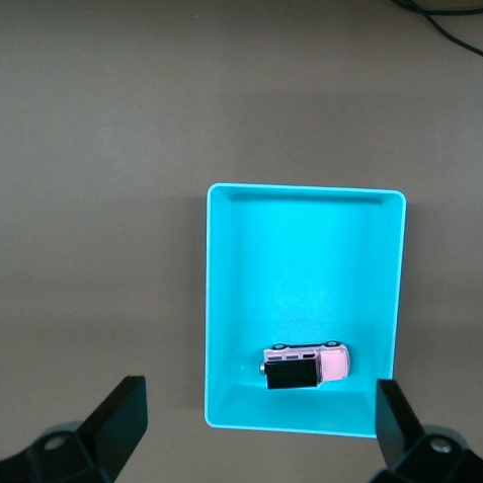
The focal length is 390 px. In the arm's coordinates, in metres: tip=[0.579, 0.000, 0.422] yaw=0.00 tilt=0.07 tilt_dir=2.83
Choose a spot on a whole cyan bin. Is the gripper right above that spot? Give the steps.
Whole cyan bin: at (304, 260)
Going straight down, the gripper lands at: (298, 258)
Offset right in the image ~ 0.008 m
Offset up in the image ~ -0.004 m
Image right, in the arm's axes = (cos(yaw), sin(yaw)) = (cos(0.00), sin(0.00)) = (1.000, 0.000)
Image up, in the arm's axes = (-sin(yaw), cos(yaw)) = (0.000, 1.000)
Move = offset right * image right + offset up * image up = 0.008 * (1.000, 0.000) + (-0.004) * (0.000, 1.000) = (0.008, -0.004) m
Goal = tip + move = (0.579, 0.000) + (0.008, -0.004) = (0.587, -0.004) m
Distance to move = sqrt(0.008**2 + (-0.004)**2) = 0.009 m
Lined up (within 0.02 m)? 0.009 < 0.02, so yes
